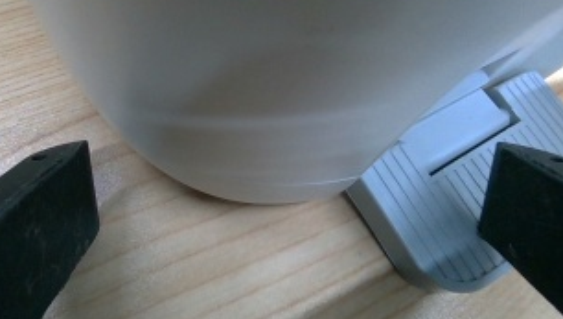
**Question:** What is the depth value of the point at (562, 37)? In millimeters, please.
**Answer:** Its depth is about 109 millimeters.

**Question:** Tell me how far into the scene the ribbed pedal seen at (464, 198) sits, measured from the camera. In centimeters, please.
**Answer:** About 10.5 centimeters from the camera.

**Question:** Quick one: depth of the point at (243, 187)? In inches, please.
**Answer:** It's roughly 3.5 inches from the lens.

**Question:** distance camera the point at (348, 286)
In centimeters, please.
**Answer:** 10.3 centimeters, roughly.

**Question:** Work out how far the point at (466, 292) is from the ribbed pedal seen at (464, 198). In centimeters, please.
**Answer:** Just about 2.2 centimeters.

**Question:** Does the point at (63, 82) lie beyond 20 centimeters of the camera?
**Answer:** Nope

